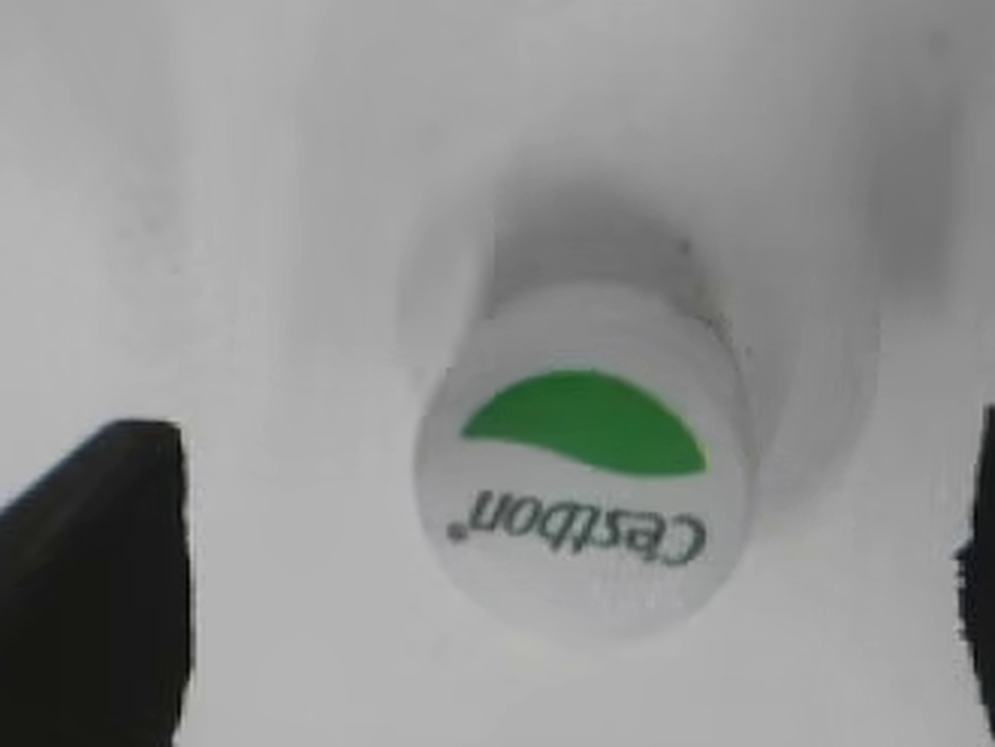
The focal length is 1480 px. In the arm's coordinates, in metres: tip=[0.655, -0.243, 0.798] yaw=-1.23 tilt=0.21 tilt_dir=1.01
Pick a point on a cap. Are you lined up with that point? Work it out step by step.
Cap: at (589, 462)
Going straight down, the gripper lands at: (593, 488)
Offset right in the image: about 0.000 m
Offset up in the image: about 0.002 m
Image right, in the arm's axes = (cos(yaw), sin(yaw)) = (cos(-1.23), sin(-1.23)) = (0.334, -0.942)
Image up, in the arm's axes = (-sin(yaw), cos(yaw)) = (0.942, 0.334)
Move = offset right * image right + offset up * image up = 0.000 * (0.334, -0.942) + 0.002 * (0.942, 0.334) = (0.002, 0.001) m
Goal = tip + move = (0.655, -0.243) + (0.002, 0.001) = (0.657, -0.242) m
Length of the move = sqrt(0.002^2 + 0.001^2) = 0.002 m
Lined up (within 0.02 m)? 0.002 < 0.02, so yes
